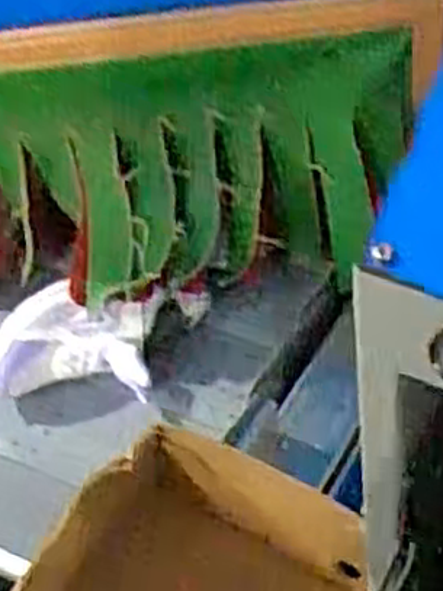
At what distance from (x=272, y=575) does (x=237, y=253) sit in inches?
15.47

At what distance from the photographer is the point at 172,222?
44.53 inches

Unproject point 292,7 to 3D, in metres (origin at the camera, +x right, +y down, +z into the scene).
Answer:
(0.068, -0.266, 0.983)

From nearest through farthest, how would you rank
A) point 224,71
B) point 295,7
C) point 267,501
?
point 267,501 < point 295,7 < point 224,71

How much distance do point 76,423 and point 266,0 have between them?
0.475 m

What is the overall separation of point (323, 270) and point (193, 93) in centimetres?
23.5

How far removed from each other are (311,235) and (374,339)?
2.065ft

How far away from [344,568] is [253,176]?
0.452 metres

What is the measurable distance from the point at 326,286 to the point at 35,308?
0.319 meters

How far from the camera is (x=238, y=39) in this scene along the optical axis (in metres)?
1.000

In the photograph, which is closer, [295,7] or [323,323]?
[295,7]

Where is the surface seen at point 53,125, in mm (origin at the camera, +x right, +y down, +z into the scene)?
(-170, -172, 1094)

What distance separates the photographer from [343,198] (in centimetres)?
112.2

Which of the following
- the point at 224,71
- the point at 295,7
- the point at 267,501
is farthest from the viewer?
the point at 224,71

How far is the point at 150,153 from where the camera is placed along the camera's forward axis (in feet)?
3.670

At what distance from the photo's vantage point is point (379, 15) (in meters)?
0.985

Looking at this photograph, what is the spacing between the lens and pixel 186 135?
1.119 meters

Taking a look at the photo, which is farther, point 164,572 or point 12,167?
point 12,167

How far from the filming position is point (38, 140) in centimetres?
109.6

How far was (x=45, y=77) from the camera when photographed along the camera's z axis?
1.074 metres

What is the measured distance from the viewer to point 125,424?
3.619ft

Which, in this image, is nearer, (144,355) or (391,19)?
(391,19)

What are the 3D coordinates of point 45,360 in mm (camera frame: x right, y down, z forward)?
(-190, 73, 1132)
